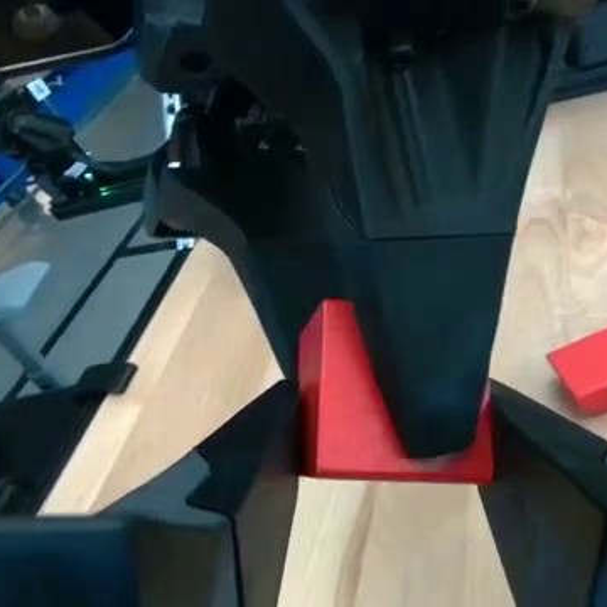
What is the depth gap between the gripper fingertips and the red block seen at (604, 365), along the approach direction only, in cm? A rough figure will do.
The red block seen at (604, 365) is 13cm ahead.
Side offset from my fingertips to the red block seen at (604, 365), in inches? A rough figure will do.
Estimate: 4in to the right.
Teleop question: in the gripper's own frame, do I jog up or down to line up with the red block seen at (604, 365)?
Go down.
